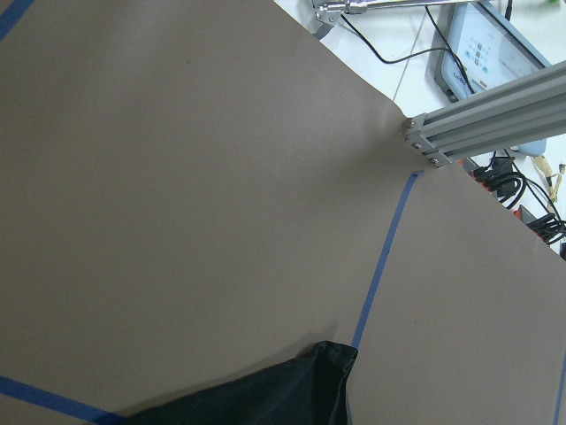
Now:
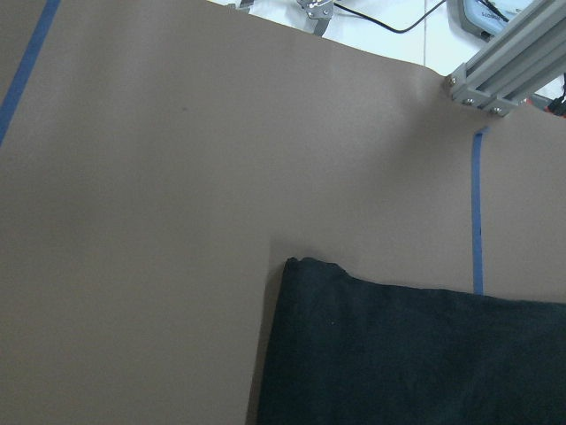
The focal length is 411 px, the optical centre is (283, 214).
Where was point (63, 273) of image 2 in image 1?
[34, 167]
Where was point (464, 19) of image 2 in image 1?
[439, 72]
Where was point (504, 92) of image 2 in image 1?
[446, 149]
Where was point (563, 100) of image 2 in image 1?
[487, 170]
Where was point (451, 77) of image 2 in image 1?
[411, 120]
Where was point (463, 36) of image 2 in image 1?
[432, 87]
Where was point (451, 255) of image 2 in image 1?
[360, 262]
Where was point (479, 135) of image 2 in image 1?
[415, 175]
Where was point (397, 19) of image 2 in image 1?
[386, 49]
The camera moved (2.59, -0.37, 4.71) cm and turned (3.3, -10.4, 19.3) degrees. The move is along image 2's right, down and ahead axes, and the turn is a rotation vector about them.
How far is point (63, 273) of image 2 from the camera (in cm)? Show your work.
Same point in image 1: (34, 167)
Lens distortion: small
Corrected for the turn = (34, 167) rotated by (-3.3, 10.4, -19.3) degrees = (128, 259)
Disparity in x = 128 - 63 = 65 px
Pixels from centre = 128 - 283 = -155 px
Depth = (focal length * move right - pixels from centre * move ahead) / disparity = (411 * 2.59 - (-155) * 4.71) / 65 = (1064.49 - (-730.05)) / 65 = 1794.54 / 65 = 27.6 cm
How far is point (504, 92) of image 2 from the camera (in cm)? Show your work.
Same point in image 1: (446, 149)
Lens distortion: small
Corrected for the turn = (446, 149) rotated by (-3.3, 10.4, -19.3) degrees = (506, 101)
Disparity in y = 101 - 92 = 9 px, too small to triangulate
Depth by eye ≈ 39.3 cm
